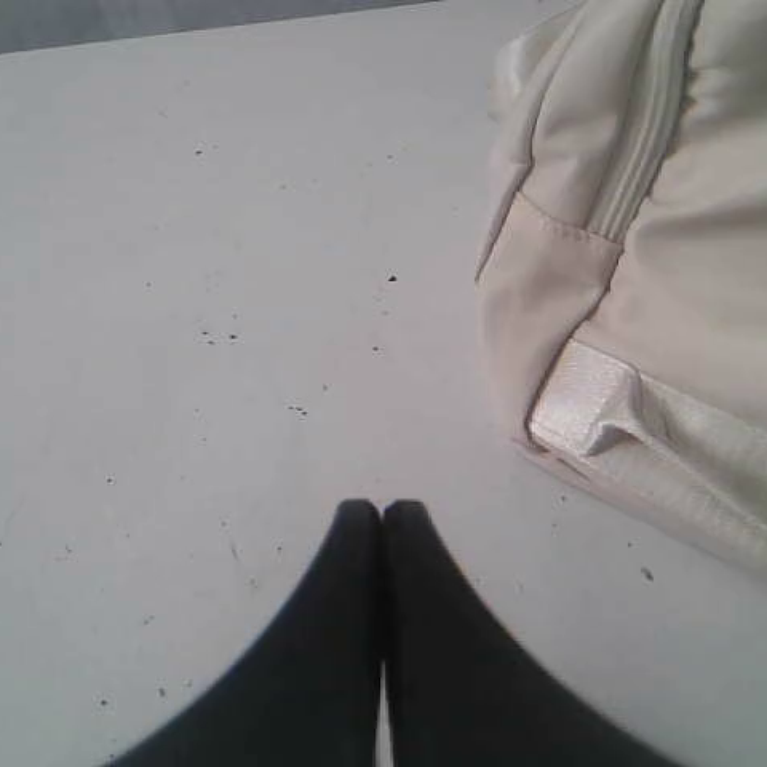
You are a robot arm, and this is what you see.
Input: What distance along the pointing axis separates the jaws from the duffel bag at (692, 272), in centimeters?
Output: 15 cm
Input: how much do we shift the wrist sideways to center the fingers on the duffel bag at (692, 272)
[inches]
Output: right: 4 in
